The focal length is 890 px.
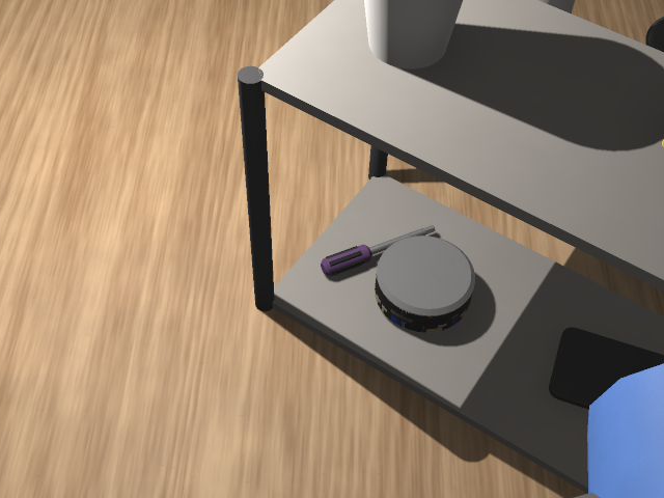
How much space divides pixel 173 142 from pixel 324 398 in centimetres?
32.7

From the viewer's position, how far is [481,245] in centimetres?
82.4

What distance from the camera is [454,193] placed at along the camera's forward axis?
874mm

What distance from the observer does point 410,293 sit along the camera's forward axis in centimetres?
74.6

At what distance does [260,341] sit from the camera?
76.5cm

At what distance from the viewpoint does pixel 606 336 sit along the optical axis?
2.511ft

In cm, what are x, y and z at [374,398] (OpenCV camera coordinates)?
(3.5, 12.4, 73.4)

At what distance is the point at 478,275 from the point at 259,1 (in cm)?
45.6

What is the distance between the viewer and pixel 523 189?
52.5 centimetres

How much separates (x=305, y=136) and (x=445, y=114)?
1.210ft

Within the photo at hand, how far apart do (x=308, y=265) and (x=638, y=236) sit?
35.9 centimetres

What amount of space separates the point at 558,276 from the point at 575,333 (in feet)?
0.219

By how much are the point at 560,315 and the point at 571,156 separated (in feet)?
0.876

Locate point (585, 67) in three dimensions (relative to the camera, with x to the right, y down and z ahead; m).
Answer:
(0.170, -0.122, 0.594)

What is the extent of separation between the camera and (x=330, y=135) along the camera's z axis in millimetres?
918

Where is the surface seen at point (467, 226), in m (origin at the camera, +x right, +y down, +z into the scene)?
(0.128, -0.021, 0.837)

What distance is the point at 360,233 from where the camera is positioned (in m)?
0.828

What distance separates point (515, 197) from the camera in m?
0.521
